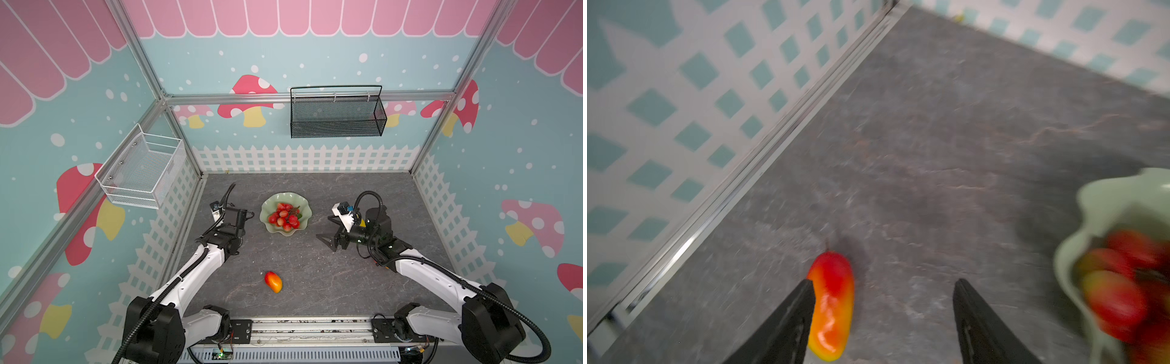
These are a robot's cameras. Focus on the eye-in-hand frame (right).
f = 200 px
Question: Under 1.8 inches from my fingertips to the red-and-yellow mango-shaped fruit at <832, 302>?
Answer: no

